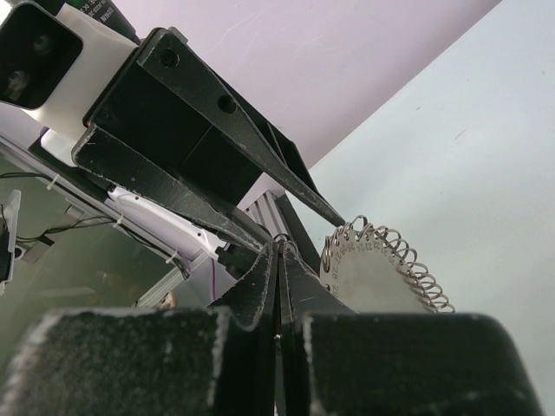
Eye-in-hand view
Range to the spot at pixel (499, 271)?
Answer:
The spot at pixel (499, 271) has a depth from the camera of 15.1 inches.
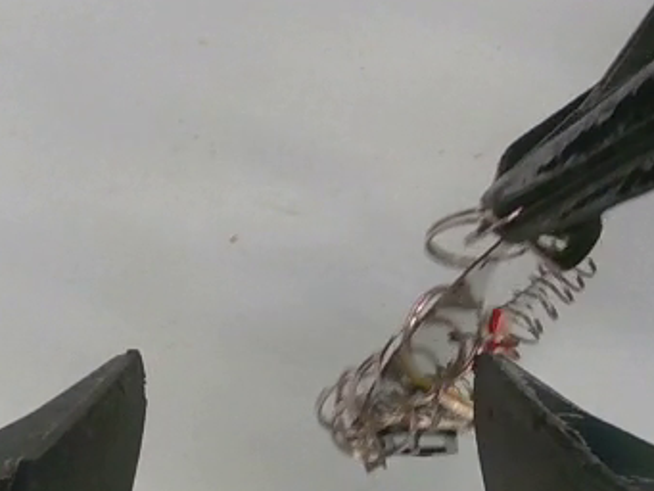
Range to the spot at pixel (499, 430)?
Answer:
The spot at pixel (499, 430) has a depth from the camera of 5.1 inches.
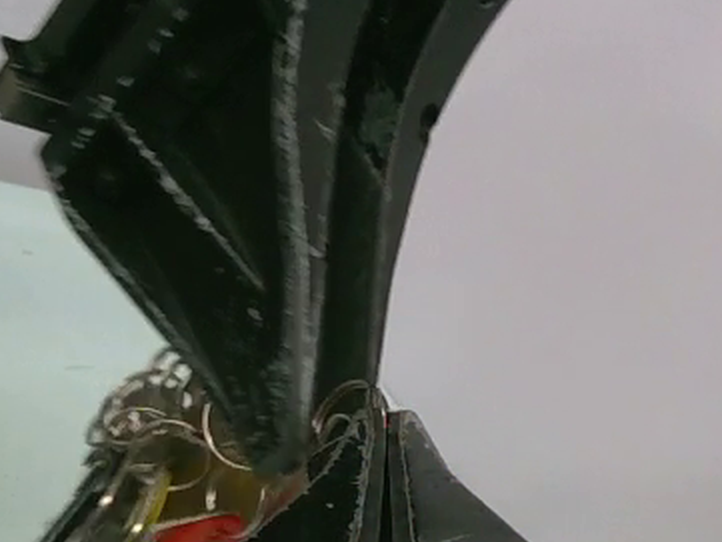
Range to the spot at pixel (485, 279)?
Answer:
The spot at pixel (485, 279) has a depth from the camera of 32.8 inches.
